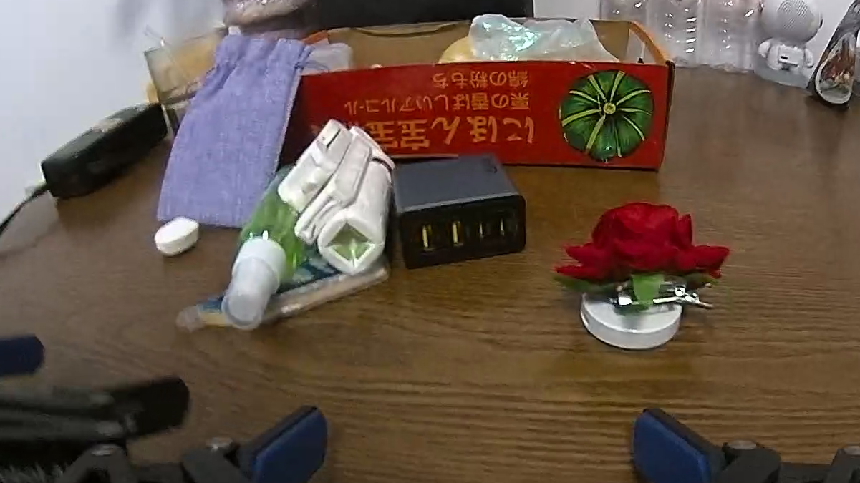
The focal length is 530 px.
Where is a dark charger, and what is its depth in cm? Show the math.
Pixel: (455, 210)
Endpoints: (394, 217), (524, 203)
Apparent size = sqrt((524 - 394)^2 + (217 - 203)^2) = 131 px
Real size ≈ 5.9 cm
Distance = focal length * real size / apparent size = 530 * 5.9 / 131 = 23.9 cm
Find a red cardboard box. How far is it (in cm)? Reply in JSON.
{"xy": [554, 113], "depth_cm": 31.3}
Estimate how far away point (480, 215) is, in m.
0.241
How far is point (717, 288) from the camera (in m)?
0.226
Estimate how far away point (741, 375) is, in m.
0.182
